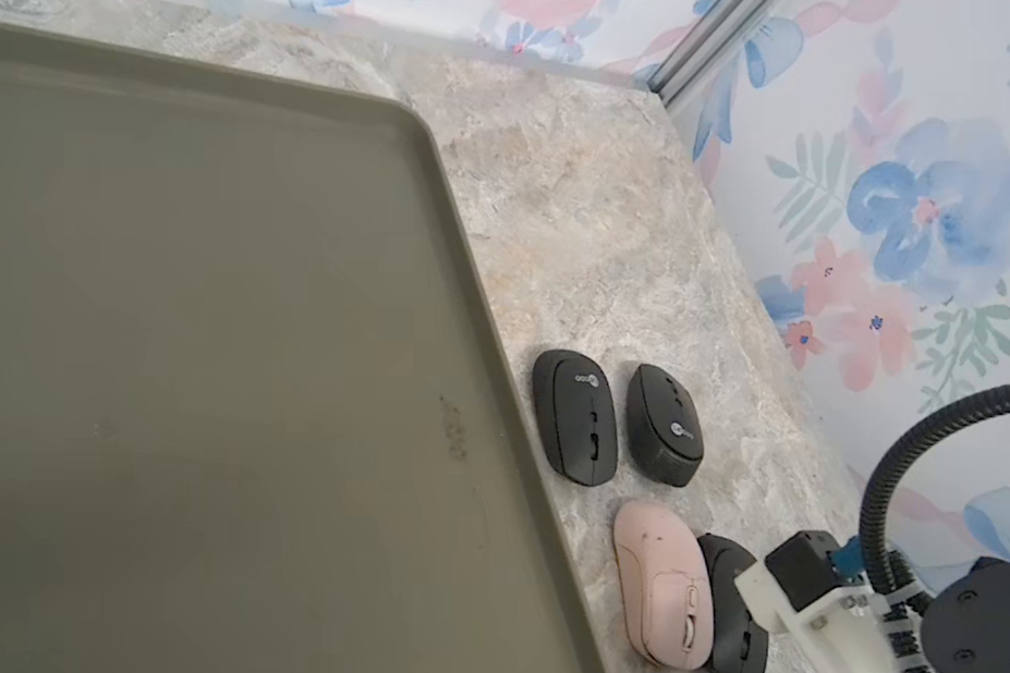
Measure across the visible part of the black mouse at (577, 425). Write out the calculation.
True size ≈ 9.2 cm
Edges: (563, 349), (588, 484)
Apparent size = √((588 - 563)² + (484 - 349)²) = 137 px
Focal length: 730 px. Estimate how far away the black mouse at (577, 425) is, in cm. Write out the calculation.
Depth = focal length × true size / apparent size = 730 × 9.2 / 137 = 49.0 cm
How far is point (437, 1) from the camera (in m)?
0.643
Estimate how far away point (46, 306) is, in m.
0.139
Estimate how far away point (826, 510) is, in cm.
63.1
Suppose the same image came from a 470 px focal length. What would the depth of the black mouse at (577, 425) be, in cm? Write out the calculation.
Depth = focal length × true size / apparent size = 470 × 9.2 / 137 = 31.6 cm
